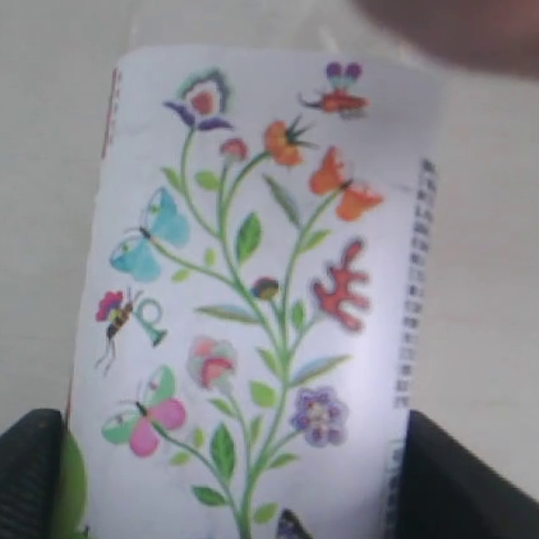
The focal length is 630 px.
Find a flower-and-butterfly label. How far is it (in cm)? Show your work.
Location: (256, 321)
Edge pixels: (78, 319), (411, 358)
Size in pixels = √((411 − 78)² + (358 − 319)²) = 335 px
Physical size ≈ 5.1 cm
Distance from the camera = focal length × physical size / size in pixels = 630 × 5.1 / 335 = 9.6 cm
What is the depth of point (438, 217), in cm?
15.4
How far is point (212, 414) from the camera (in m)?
0.089
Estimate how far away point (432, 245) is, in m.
0.154
